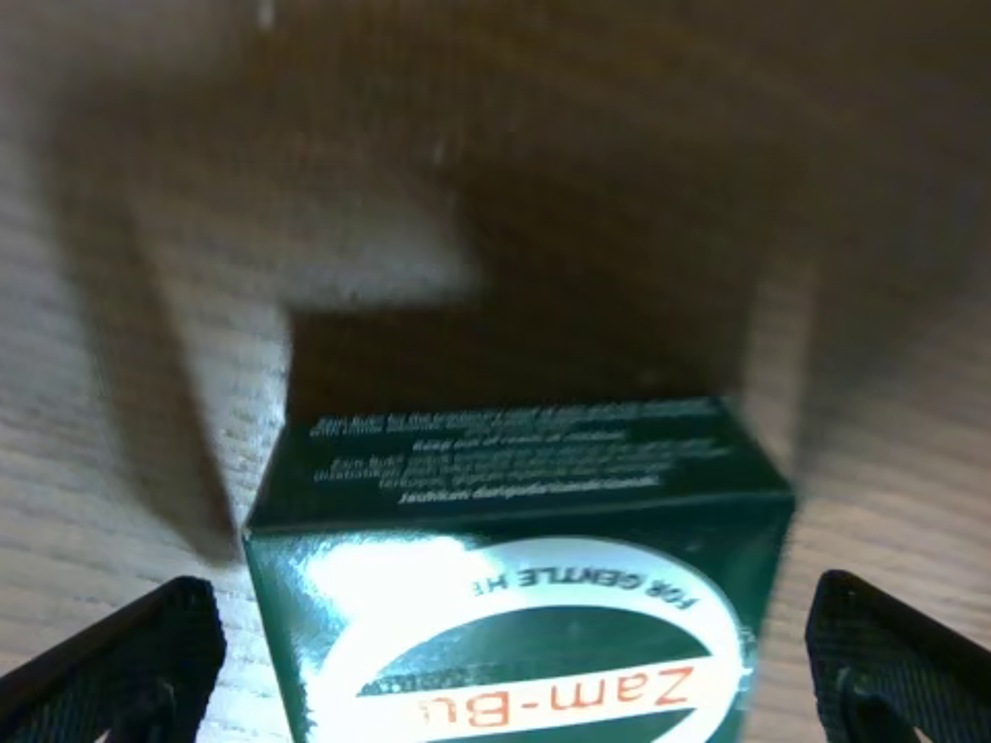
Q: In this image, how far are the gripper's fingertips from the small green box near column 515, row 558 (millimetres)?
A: about 24 millimetres
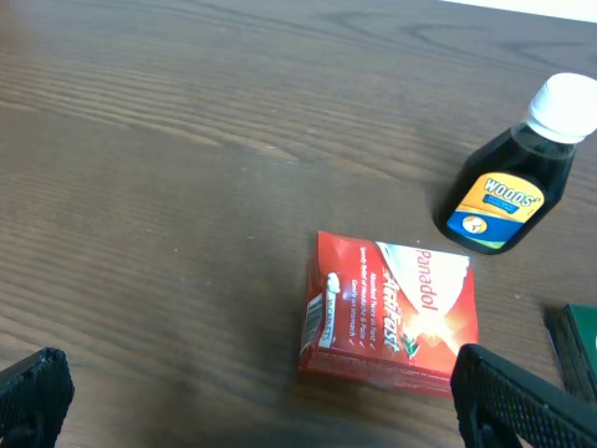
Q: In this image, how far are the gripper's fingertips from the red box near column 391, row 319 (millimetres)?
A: about 121 millimetres
